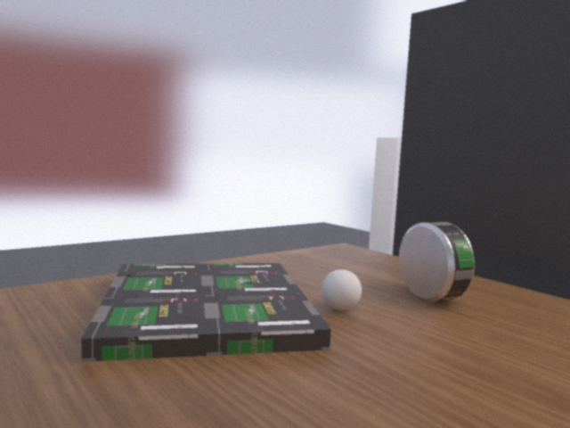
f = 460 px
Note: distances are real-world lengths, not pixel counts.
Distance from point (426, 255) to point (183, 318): 26.3 centimetres
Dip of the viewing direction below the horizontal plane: 8 degrees
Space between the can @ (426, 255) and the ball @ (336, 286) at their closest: 7.7 centimetres
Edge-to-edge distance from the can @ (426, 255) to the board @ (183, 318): 12.7 centimetres
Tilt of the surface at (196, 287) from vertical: 90 degrees
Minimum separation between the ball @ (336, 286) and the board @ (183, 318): 1.9 centimetres
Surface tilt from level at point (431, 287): 90 degrees
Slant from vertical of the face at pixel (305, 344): 0 degrees
